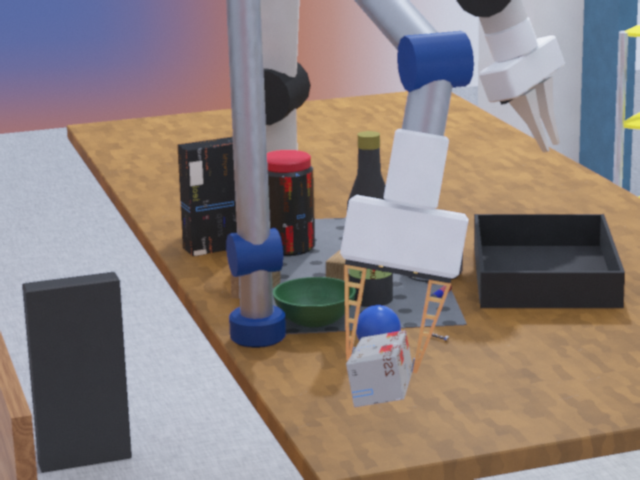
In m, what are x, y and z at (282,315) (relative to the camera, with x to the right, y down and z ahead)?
(-0.047, 0.096, 2.015)

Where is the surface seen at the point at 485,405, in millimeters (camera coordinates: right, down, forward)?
(190, 190, 1830)

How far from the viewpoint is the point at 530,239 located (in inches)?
92.05

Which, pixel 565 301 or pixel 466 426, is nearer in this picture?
pixel 466 426

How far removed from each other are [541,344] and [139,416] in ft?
7.02

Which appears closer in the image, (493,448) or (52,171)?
(493,448)

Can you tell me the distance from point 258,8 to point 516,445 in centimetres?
59.8

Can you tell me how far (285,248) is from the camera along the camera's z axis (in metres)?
2.32

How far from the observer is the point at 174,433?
3.89 m

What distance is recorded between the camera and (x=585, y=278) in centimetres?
209.5

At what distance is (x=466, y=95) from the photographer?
278.37 inches

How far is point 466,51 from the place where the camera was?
4.988ft

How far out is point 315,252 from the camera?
234.0cm

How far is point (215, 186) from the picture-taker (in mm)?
2319

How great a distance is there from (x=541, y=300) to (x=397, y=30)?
2.161 feet

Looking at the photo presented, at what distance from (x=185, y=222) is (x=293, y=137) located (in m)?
0.32

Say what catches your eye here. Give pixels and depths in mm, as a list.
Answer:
- bin (547, 253): 2309 mm

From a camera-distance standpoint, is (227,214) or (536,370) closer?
(536,370)
